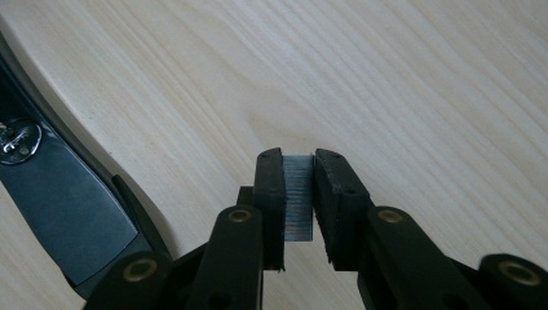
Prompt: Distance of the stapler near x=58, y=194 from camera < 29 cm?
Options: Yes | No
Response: Yes

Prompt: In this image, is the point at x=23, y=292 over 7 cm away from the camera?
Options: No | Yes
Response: Yes

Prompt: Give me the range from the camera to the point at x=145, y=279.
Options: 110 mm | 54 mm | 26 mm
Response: 54 mm

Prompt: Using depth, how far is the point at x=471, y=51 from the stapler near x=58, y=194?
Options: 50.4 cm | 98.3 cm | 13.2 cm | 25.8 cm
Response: 25.8 cm

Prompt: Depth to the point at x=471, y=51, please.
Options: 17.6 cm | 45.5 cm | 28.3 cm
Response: 17.6 cm

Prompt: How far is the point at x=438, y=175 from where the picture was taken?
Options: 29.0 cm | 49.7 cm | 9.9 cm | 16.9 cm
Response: 16.9 cm

